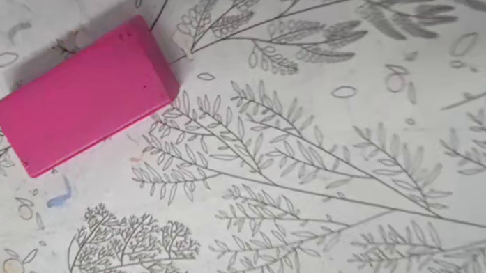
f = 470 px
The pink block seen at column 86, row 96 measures 1 inch across.
